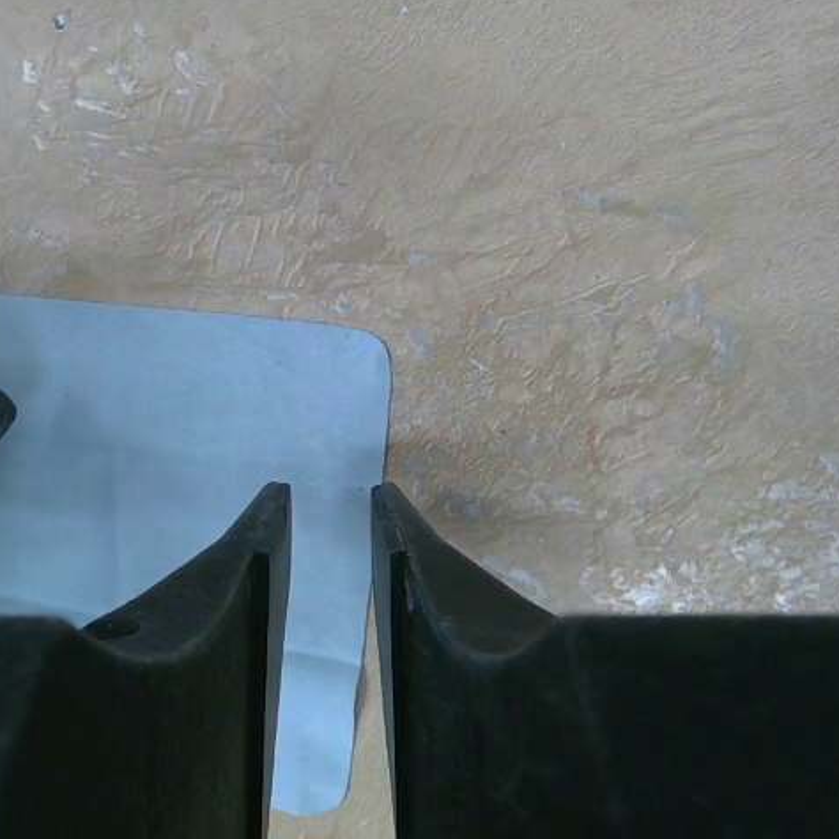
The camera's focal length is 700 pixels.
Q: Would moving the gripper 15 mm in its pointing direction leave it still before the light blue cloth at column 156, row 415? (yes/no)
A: yes
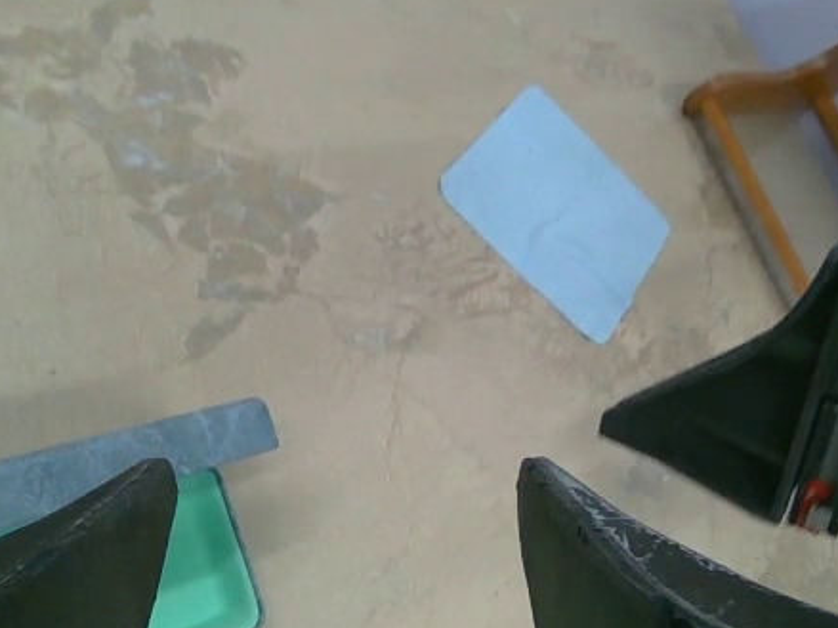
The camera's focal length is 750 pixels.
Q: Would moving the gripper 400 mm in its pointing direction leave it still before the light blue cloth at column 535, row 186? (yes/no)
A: no
